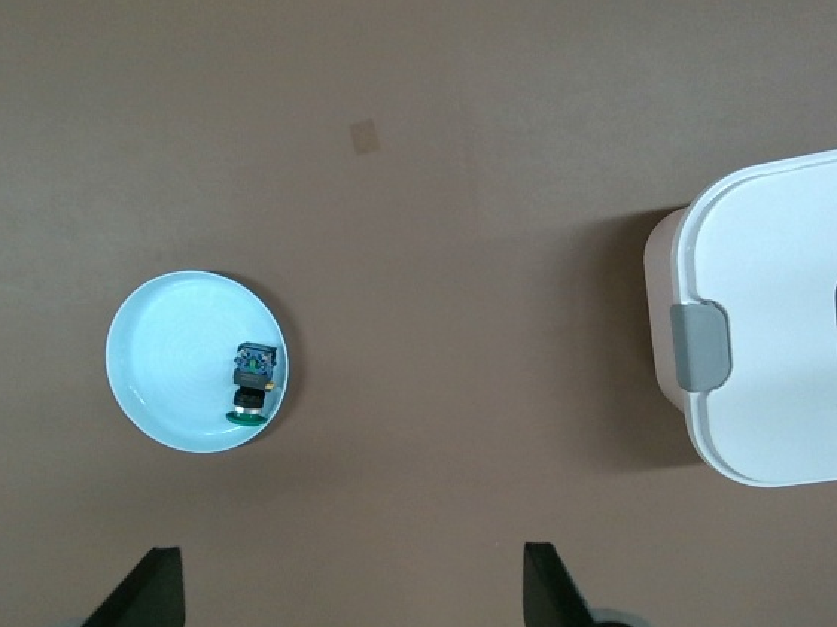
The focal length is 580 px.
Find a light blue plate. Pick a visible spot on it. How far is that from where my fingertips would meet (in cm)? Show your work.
Where the fingertips would meet: pixel (357, 555), depth: about 16.4 cm
Light blue plate: pixel (177, 329), depth: about 58.2 cm
Forward = object depth - fingertip depth = 58.2 - 16.4 = 41.8 cm
Right of the fingertips: about -20.7 cm
Down from the fingertips: about -6.9 cm
Straight-line distance = sqrt(forward^2 + right^2 + down^2) = sqrt(41.8^2 + (-20.7)^2 + (-6.9)^2) = 47.2 cm
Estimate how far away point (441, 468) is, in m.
0.593
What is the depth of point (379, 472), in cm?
59.7
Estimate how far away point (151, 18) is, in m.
0.538
